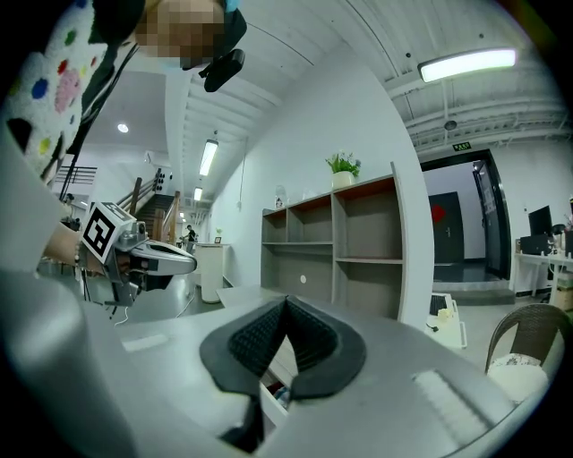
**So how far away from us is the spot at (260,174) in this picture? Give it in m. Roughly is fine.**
~1.47 metres.

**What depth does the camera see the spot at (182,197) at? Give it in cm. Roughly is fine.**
~371 centimetres.

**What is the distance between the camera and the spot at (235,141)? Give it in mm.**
~2254 millimetres.

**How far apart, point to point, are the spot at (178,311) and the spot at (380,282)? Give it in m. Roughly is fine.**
~1.76 metres.

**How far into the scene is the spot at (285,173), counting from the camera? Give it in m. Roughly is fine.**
~1.09 metres.

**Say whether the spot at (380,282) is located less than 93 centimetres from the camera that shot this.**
Yes.

